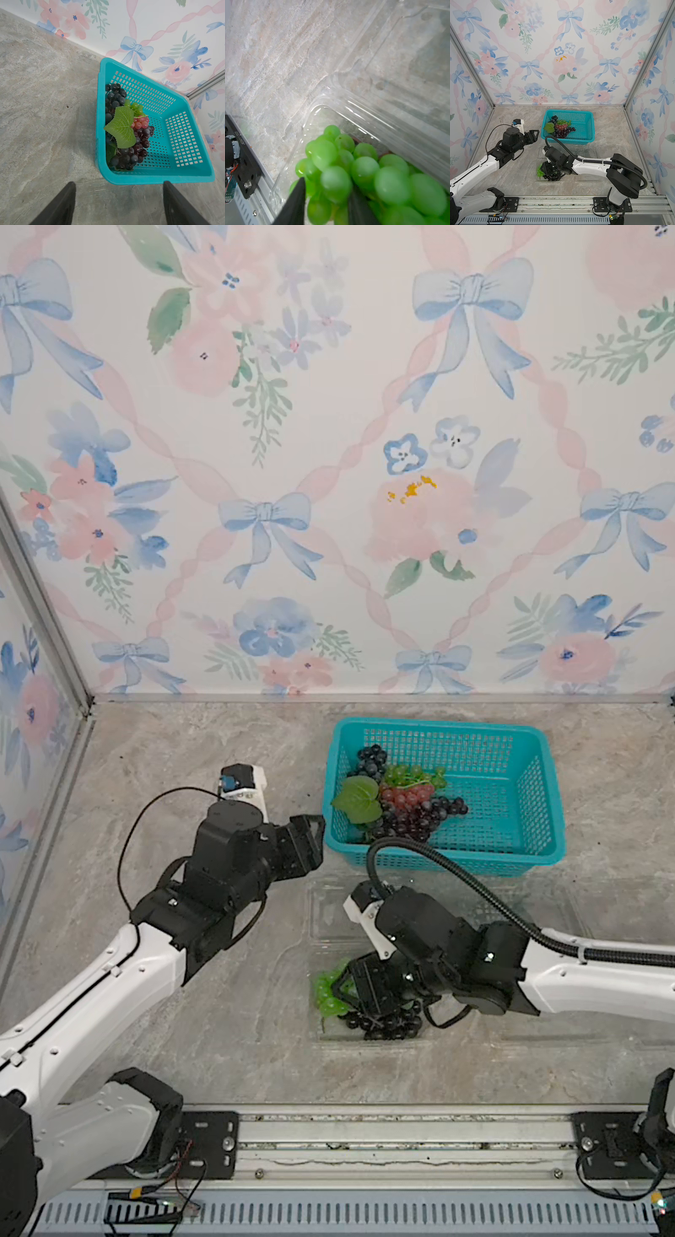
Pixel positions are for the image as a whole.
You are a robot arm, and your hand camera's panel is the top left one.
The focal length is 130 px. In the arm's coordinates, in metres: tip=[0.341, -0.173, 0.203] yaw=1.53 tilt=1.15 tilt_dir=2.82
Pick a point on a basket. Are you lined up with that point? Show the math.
Basket: pixel (137, 180)
Spot straight below the gripper: (64, 198)
Gap right in the image ≈ 0.085 m
Gap up in the image ≈ 0.021 m
Image right, in the arm's axes = (cos(yaw), sin(yaw)) = (cos(1.53), sin(1.53)) = (0.041, 0.999)
Image up, in the arm's axes = (-sin(yaw), cos(yaw)) = (-0.999, 0.041)
Move = gap right × image right + gap up × image up = 0.085 × (0.041, 0.999) + 0.021 × (-0.999, 0.041) = (-0.017, 0.086) m
New position = tip + move = (0.341, -0.173) + (-0.017, 0.086) = (0.324, -0.087) m
Distance to move = √((-0.017)² + 0.086²) = 0.088 m
Lined up (within 0.02 m)? 0.088 ≥ 0.02, so no
